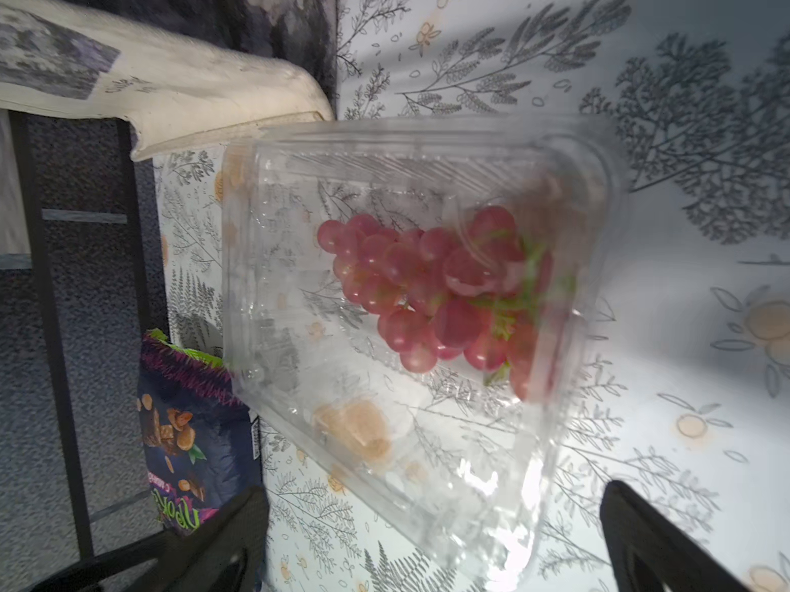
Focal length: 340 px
Operator: Along the gripper's pointing direction, how far is the fingertip plane from the container at x=441, y=449?
Robot: 7.8 centimetres
